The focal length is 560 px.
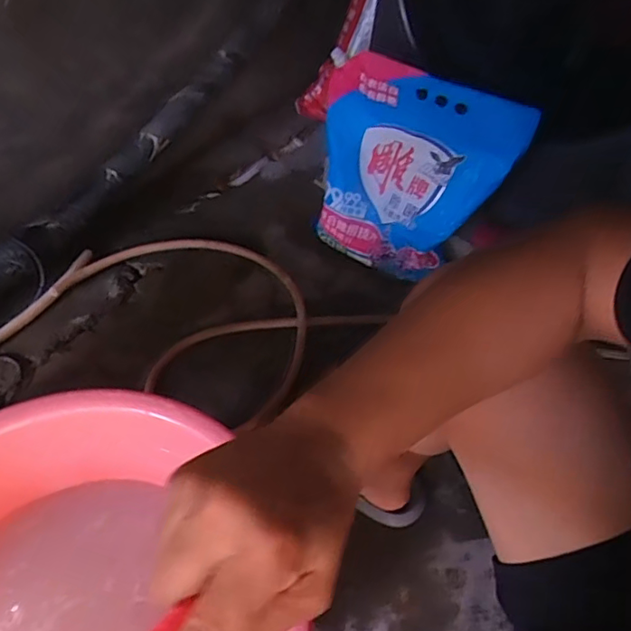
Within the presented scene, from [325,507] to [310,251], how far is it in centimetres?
97.9

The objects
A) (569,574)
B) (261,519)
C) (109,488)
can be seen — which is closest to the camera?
(261,519)

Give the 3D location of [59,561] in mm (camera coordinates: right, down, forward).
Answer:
(-294, 282, 643)

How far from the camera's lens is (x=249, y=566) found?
0.802ft

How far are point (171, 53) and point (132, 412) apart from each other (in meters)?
0.853

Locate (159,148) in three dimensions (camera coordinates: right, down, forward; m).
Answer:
(-0.308, -0.329, 1.108)

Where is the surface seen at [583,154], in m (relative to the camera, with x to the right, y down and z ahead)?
(0.479, -0.288, 1.003)

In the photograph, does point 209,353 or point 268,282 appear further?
point 268,282

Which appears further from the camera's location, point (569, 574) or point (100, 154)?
point (100, 154)

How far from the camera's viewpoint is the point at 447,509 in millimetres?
897

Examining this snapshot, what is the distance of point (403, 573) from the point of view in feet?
2.773

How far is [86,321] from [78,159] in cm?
30.2

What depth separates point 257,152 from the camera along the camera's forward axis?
54.19 inches

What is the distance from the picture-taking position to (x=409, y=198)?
106.9 centimetres

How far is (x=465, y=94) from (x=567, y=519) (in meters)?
0.698

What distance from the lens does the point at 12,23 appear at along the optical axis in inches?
31.87

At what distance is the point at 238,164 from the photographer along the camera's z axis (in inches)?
53.67

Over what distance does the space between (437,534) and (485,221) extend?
0.570 m

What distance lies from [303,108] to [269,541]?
1.325 m

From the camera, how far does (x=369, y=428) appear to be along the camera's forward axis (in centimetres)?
31.9

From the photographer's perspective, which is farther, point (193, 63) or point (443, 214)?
point (193, 63)

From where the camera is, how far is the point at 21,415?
0.610 meters

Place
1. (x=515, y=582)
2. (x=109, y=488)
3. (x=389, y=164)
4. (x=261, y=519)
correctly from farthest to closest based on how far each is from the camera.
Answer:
(x=389, y=164) > (x=109, y=488) > (x=515, y=582) > (x=261, y=519)
